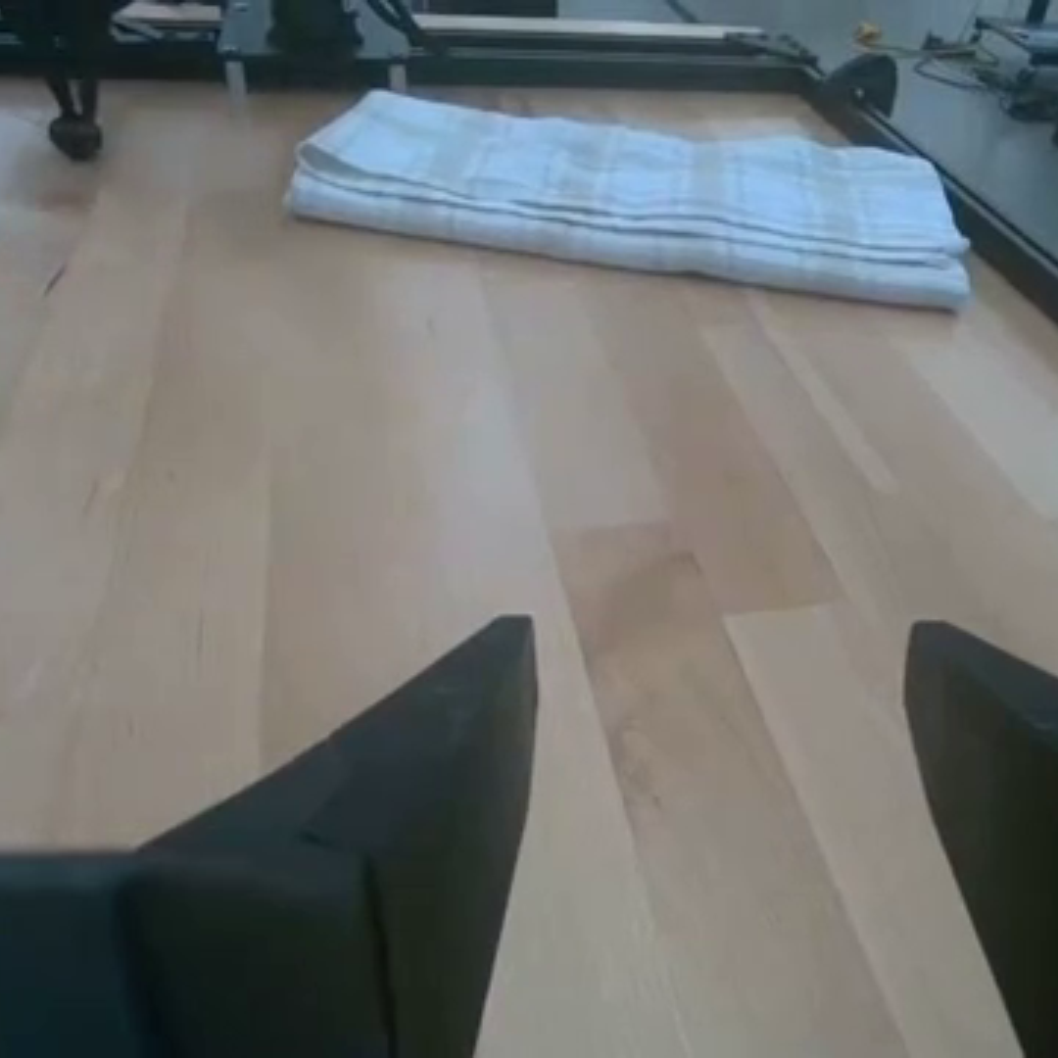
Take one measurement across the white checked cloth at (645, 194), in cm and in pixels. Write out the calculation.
Actual size ≈ 35.2 cm
Endpoints: (299, 148), (960, 236)
Apparent size = √((960 - 299)² + (236 - 148)²) = 667 px
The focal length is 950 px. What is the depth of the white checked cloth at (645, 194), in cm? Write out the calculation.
Depth = focal length · actual size / apparent size = 950 · 35.2 / 667 = 50.1 cm
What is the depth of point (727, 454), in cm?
37.3
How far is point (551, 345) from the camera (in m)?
0.422
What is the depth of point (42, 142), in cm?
53.7
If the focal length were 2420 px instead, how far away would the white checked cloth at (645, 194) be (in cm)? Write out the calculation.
Depth = focal length · actual size / apparent size = 2420 · 35.2 / 667 = 127.7 cm
